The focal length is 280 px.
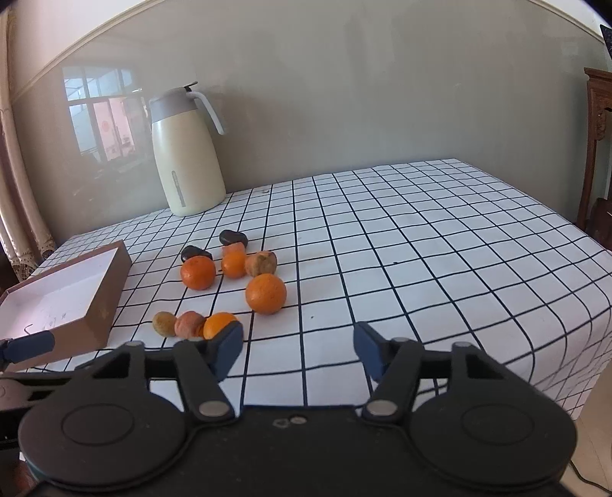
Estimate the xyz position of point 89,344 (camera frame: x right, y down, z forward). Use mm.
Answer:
(-238, 96, 248)

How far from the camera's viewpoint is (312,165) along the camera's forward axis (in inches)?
25.34

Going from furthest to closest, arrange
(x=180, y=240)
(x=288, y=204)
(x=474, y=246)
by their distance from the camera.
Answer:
1. (x=288, y=204)
2. (x=180, y=240)
3. (x=474, y=246)

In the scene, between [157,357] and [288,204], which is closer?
[157,357]

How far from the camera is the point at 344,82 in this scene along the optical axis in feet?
1.798

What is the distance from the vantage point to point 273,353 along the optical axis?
23.0cm

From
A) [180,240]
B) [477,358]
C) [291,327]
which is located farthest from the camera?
[180,240]

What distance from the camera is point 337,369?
204 mm

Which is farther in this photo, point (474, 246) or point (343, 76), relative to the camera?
point (343, 76)

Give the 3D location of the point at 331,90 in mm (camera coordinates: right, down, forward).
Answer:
(71, -379, 558)

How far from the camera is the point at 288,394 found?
19.2 cm

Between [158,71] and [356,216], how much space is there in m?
0.572

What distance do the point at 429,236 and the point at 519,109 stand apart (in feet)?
2.114

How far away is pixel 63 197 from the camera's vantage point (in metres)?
0.630

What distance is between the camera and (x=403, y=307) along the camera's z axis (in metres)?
0.245

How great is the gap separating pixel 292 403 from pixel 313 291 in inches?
5.05

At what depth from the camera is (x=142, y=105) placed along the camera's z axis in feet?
1.782

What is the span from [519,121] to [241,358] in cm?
89.9

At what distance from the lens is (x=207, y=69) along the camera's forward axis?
51.7 centimetres

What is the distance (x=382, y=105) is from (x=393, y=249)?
430 millimetres

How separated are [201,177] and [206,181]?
16mm

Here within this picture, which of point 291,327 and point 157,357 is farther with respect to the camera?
point 291,327

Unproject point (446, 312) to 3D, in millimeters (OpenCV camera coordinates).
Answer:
(129, 47, 227)
